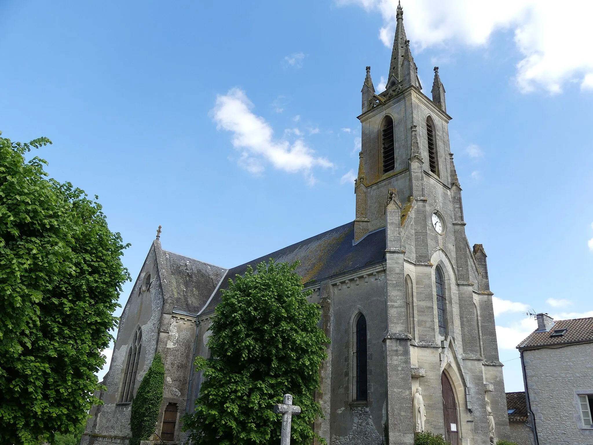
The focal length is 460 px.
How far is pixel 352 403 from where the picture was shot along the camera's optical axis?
18156 millimetres

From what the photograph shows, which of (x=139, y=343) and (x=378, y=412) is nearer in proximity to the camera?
(x=378, y=412)

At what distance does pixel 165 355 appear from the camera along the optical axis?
26.4 meters

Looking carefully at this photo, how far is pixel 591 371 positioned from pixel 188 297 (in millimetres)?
22899

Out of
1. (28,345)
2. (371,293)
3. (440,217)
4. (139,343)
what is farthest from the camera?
(139,343)

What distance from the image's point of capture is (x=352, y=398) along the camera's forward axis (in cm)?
1842

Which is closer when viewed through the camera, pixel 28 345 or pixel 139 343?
pixel 28 345

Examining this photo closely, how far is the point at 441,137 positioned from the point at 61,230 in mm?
20617

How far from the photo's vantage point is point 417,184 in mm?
22016

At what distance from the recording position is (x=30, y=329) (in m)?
13.5

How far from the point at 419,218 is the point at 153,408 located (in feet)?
55.5

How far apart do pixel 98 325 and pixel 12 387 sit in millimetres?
3091

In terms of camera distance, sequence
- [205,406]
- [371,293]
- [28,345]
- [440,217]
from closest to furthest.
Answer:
1. [28,345]
2. [205,406]
3. [371,293]
4. [440,217]

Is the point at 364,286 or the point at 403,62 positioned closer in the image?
the point at 364,286

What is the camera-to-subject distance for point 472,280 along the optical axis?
22859mm

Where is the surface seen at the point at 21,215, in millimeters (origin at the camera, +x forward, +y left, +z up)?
(11516, 6913, 167)

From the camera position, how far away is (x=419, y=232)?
67.8ft

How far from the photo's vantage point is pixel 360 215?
24.2m

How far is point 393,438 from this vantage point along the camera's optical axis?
15.8 metres

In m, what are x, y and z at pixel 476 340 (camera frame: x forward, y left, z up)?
(21.05, -8.26, -5.42)

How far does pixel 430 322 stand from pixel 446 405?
3.48 metres

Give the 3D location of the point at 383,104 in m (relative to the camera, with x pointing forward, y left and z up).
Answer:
(26.34, -5.01, 6.81)

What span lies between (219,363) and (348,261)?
783cm
